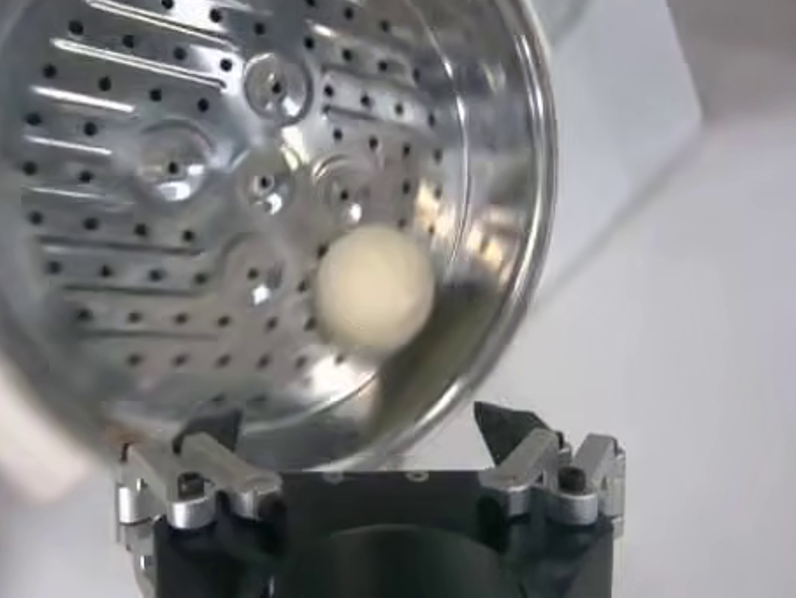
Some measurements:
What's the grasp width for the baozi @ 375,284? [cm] about 7.2 cm
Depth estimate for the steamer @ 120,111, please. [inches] about 11.2 in
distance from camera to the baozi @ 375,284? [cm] about 31.5 cm
